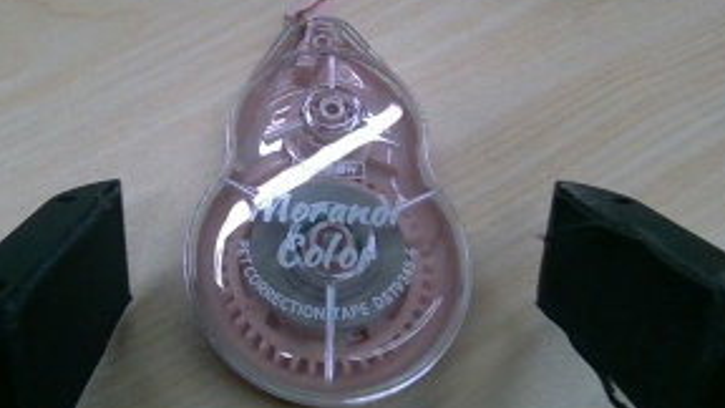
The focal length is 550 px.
The true width of the pink correction tape dispenser is 5 cm.
The photo places the pink correction tape dispenser at a depth of 10 cm.
The span of the pink correction tape dispenser along its longest direction is 7 cm.
